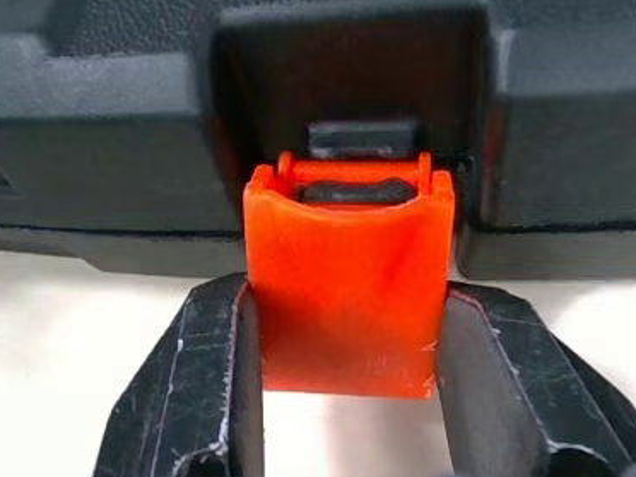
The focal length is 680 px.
depth order the spot at 630,76 vs the spot at 21,176 - farther - the spot at 21,176
the spot at 541,236 to the latch at pixel 346,284 straight line - 0.03 m
the latch at pixel 346,284 z-depth - 0.10 m
